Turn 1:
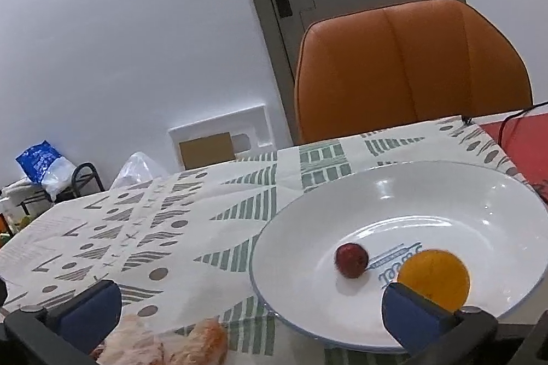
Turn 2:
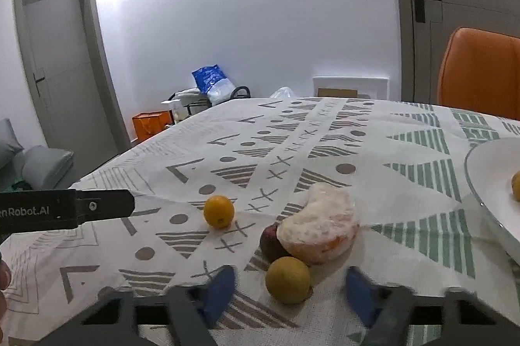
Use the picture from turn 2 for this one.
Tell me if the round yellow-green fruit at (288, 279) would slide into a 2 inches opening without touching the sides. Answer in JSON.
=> {"value": true}
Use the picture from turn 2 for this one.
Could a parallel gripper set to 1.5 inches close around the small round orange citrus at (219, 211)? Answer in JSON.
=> {"value": true}
